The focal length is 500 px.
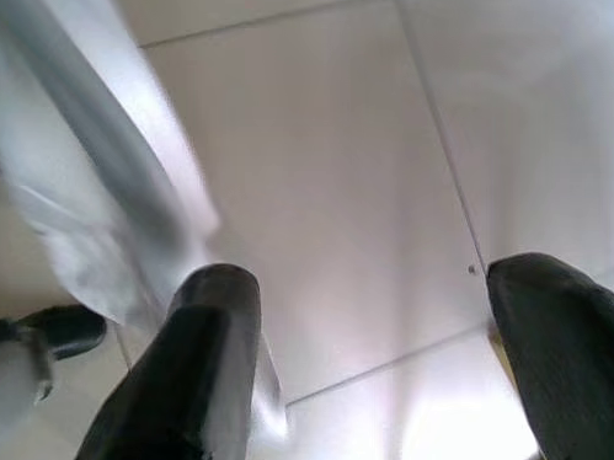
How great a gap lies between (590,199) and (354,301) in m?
0.450

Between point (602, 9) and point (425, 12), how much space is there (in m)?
0.325

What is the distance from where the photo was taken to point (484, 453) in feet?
2.650

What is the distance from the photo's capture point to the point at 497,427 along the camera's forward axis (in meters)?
0.811

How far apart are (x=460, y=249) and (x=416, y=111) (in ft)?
0.782

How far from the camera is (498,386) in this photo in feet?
2.652

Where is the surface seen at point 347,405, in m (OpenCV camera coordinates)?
(0.063, 0.277, 0.770)

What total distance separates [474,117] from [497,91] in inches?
2.50

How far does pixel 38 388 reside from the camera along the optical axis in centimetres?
37.5

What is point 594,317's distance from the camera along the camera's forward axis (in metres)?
0.069

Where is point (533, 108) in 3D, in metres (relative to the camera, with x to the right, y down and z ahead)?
(0.388, -0.208, 0.834)

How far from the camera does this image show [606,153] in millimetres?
844

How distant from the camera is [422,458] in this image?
0.790 m

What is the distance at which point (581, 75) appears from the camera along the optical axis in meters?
0.845

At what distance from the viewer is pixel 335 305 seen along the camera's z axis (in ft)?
2.522

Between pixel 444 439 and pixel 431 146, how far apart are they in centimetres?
48.3

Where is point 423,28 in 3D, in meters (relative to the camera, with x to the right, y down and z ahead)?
(0.196, -0.337, 0.824)

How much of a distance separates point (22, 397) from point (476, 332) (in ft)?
2.144
